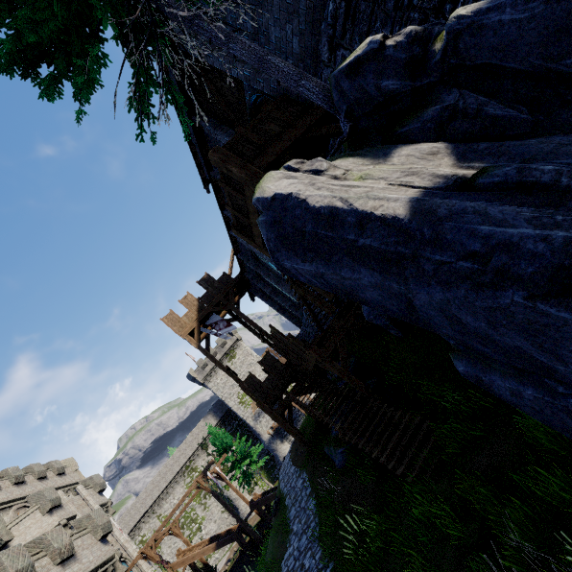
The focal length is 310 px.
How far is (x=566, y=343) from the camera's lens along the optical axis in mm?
2077

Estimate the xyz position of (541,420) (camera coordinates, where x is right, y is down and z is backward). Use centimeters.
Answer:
(312, 165, -377)

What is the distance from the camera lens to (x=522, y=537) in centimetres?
504

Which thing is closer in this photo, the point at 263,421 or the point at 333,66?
the point at 333,66

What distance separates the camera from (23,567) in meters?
14.9

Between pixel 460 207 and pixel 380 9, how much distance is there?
5.36m

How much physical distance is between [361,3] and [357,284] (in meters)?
5.65

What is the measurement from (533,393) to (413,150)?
294 cm

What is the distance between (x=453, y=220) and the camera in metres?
2.20

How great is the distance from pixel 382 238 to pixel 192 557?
34017 millimetres

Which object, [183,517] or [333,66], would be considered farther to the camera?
[183,517]

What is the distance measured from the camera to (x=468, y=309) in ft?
7.87

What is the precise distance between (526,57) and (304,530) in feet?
50.7

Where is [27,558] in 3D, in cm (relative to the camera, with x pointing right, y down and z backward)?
(-1298, 1363, -1538)

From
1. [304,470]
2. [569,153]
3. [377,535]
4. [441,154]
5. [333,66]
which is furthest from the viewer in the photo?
[304,470]

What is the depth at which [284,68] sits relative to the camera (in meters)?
4.66

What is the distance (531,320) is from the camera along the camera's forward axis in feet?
6.82

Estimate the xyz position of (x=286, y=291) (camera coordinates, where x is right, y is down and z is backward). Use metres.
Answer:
(0.01, 0.36, -21.02)

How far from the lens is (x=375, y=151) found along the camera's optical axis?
3478 millimetres

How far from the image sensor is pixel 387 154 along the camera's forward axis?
3312 mm

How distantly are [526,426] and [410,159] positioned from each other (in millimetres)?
6128

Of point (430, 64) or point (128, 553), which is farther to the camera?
point (128, 553)

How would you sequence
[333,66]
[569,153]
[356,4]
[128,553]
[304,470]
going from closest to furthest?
[569,153]
[356,4]
[333,66]
[304,470]
[128,553]
